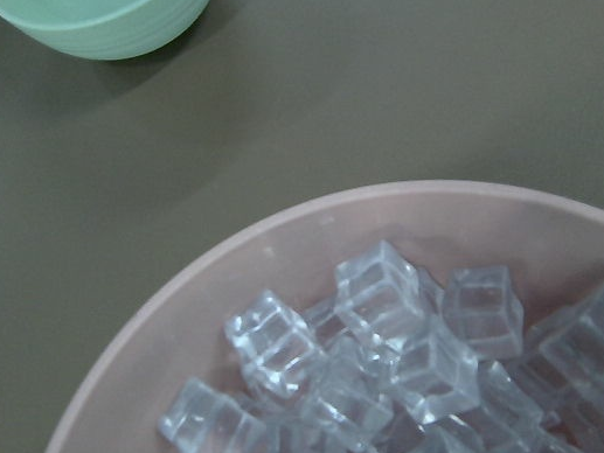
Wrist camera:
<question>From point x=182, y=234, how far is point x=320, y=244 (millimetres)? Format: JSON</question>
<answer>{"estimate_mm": 103}</answer>
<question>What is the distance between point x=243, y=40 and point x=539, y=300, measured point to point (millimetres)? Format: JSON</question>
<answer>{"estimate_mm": 216}</answer>
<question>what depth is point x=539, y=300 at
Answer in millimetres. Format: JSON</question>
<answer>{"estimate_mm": 189}</answer>
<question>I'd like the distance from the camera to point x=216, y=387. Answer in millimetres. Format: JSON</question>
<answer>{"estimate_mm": 199}</answer>
